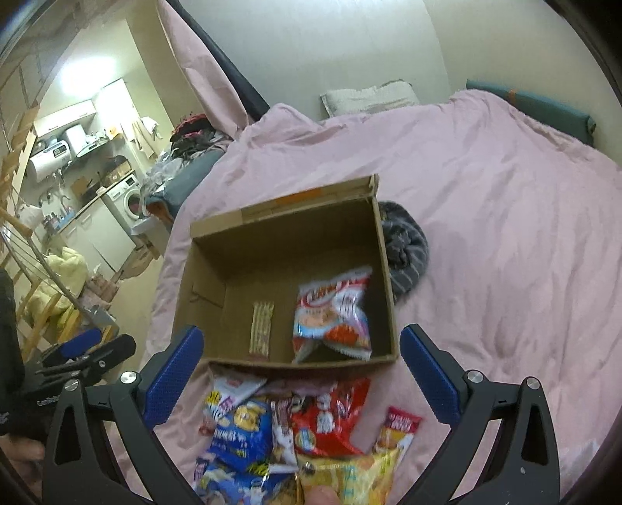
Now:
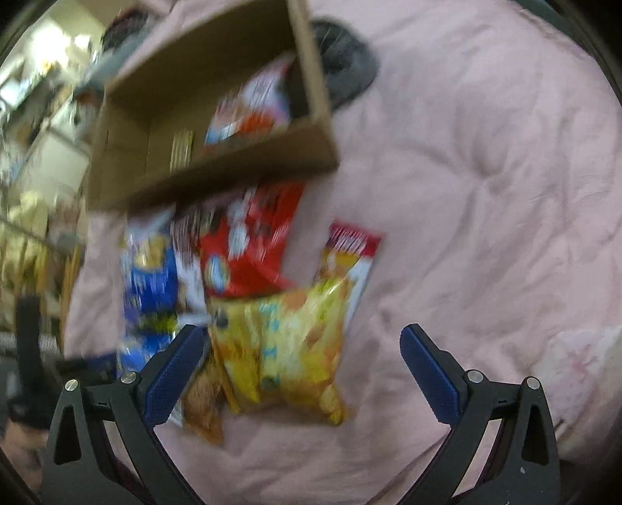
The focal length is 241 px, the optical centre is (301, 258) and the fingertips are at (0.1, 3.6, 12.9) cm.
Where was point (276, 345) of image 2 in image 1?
[353, 488]
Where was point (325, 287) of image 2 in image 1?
[385, 453]
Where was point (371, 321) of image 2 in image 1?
[409, 469]
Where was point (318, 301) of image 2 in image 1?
[381, 462]
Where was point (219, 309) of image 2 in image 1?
[307, 463]
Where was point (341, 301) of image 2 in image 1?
[395, 461]
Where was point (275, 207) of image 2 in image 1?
[350, 397]
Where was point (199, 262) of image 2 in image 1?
[292, 432]
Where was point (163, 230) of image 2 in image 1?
[255, 399]
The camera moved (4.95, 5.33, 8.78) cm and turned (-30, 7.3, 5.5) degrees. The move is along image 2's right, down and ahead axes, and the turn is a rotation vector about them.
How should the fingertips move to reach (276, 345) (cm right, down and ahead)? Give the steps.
In image 1: (353, 488)
Lens distortion: too large to triangulate
Estimated depth ≈ 13.0 cm
Right of the camera ≈ -1.4 cm
Down from the camera ≈ 4.9 cm
From the fingertips = (right, down, depth) - fingertips = (-1.4, 4.9, 13.0) - (0.1, 3.6, 12.9) = (-1.5, 1.3, 0.1) cm
Would the fingertips close on that exact spot? maybe
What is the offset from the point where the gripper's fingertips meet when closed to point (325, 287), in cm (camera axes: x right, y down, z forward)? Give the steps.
In image 1: (385, 453)
Lens distortion: too large to triangulate
Estimated depth ≈ 14.4 cm
Right of the camera = (x - centre x) × depth / focal length = (325 - 301) × 14.4 / 241 = 1.4 cm
Down from the camera = (y - centre y) × depth / focal length = (287 - 258) × 14.4 / 241 = 1.7 cm
From the fingertips = (right, down, depth) - fingertips = (1.4, 1.7, 14.4) - (0.1, 3.6, 12.9) = (1.3, -1.9, 1.5) cm
Would the fingertips close on that exact spot? no
